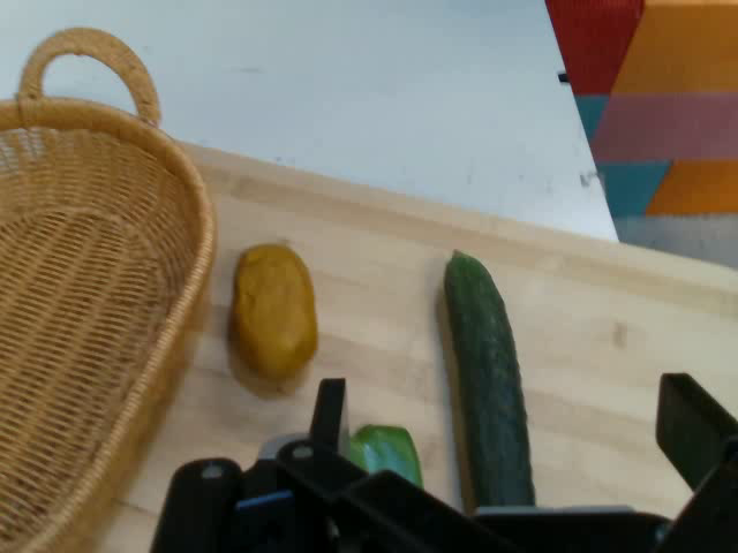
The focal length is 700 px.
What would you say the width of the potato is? About 0.051 m
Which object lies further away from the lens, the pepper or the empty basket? The empty basket
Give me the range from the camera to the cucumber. About 0.421 m
